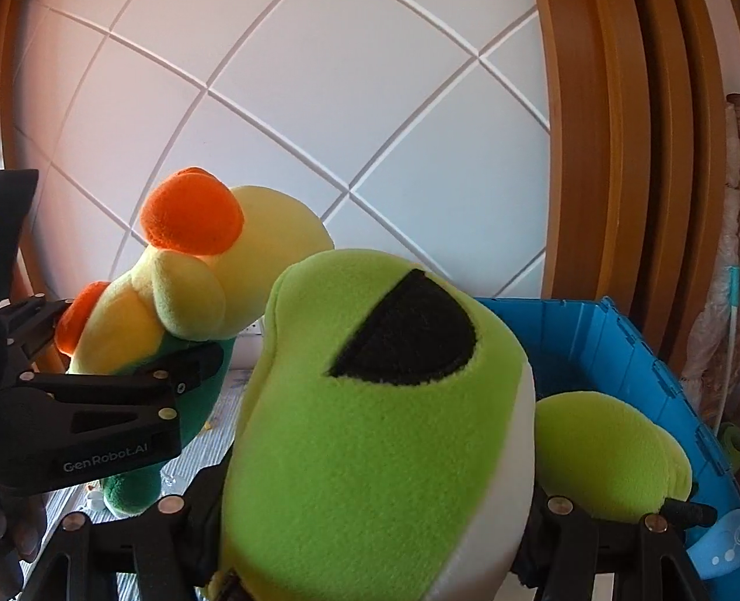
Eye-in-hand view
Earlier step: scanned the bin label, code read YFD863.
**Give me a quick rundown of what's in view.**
A green plush with a black patch fills the foreground, held between black gripper jaws. To the left, another black gripper is by a yellow, orange and green plush, and a blue bin sits on the right. Behind them is a pale wall with a diamond pattern and curved brown slats.

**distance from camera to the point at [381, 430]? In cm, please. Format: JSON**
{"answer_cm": 6.4}

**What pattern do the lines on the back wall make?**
A diamond grid

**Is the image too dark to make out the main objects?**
No, it's lit well enough

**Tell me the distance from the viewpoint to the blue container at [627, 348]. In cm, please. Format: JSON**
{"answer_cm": 39.9}

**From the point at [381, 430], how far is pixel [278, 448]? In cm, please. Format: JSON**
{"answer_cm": 2.2}

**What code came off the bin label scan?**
YFD863

